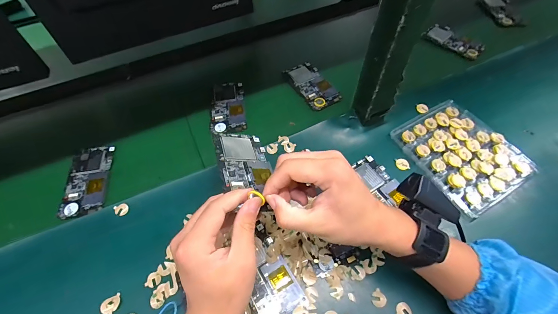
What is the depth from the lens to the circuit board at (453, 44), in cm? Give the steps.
Edge pixels: (428, 29), (479, 55)
Actual size across the view ≈ 12.9 cm
Size in the image = √((479 - 428)² + (55 - 29)²) = 57 px
Focal length ≈ 270 px
Depth = focal length · actual size / size in the image = 270 · 12.9 / 57 = 61.1 cm
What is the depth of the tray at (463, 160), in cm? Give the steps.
Edge pixels: (424, 112), (506, 197)
Actual size across the view ≈ 18.7 cm
Size in the image = √((506 - 424)² + (197 - 112)²) = 118 px
Depth = focal length · actual size / size in the image = 270 · 18.7 / 118 = 42.8 cm
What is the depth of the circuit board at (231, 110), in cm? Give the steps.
Edge pixels: (228, 82), (228, 132)
Actual size across the view ≈ 9.5 cm
Size in the image = 132 - 82 = 50 px
Depth = focal length · actual size / size in the image = 270 · 9.5 / 50 = 51.3 cm
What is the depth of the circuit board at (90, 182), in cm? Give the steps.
Edge pixels: (98, 146), (78, 216)
Actual size across the view ≈ 11.8 cm
Size in the image = √((98 - 78)² + (216 - 146)²) = 73 px
Depth = focal length · actual size / size in the image = 270 · 11.8 / 73 = 43.6 cm
